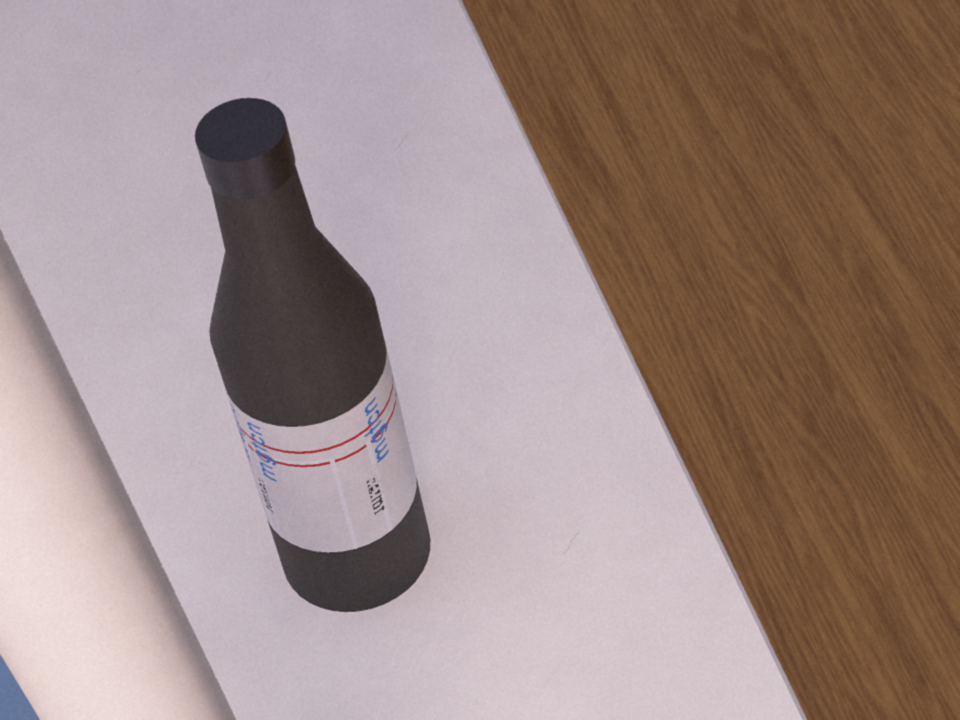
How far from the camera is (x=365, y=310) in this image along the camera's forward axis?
80.9cm

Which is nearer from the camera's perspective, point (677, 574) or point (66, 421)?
point (66, 421)

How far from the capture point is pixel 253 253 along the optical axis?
0.77m

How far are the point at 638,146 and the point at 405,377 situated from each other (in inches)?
55.11

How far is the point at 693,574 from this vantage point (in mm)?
895

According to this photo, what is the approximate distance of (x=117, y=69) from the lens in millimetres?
1131

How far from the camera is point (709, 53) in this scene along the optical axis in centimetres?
242.5

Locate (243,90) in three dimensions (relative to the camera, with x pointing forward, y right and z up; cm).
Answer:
(111.0, -11.3, 12.9)

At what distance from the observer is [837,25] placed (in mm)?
2429

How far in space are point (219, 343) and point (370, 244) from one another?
0.23m

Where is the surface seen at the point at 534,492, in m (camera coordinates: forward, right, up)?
(0.931, 0.022, -0.053)

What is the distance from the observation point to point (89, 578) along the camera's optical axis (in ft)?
1.70

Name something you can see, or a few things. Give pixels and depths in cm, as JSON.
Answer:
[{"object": "bottle", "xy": [308, 376], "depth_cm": 79.9}]

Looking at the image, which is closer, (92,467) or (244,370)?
(92,467)

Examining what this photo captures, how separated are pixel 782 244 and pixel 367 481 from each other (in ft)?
4.71

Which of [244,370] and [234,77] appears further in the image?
[234,77]

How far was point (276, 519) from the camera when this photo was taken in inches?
34.34

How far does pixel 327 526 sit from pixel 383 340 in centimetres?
7.9
